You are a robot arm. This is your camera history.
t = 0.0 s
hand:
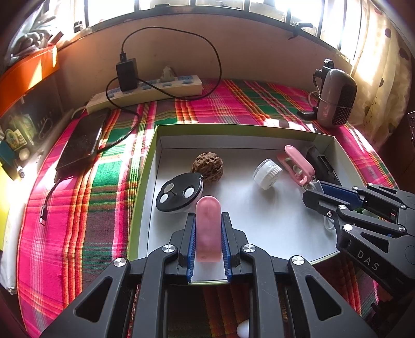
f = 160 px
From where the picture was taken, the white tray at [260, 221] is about 14 cm away.
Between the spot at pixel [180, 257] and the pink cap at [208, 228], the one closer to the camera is the spot at pixel [180, 257].
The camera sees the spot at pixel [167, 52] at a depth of 30 cm.
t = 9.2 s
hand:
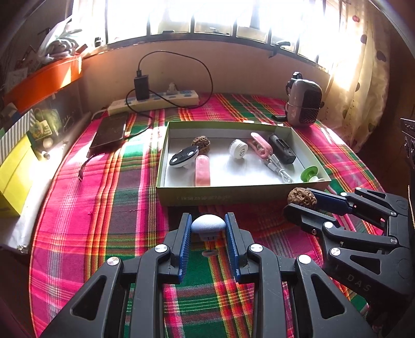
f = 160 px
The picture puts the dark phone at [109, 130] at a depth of 29 cm.
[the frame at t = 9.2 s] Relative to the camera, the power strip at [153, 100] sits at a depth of 38 cm.
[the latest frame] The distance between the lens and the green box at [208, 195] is 18 cm.
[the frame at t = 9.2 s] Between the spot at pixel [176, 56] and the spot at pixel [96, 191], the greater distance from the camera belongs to the spot at pixel [176, 56].
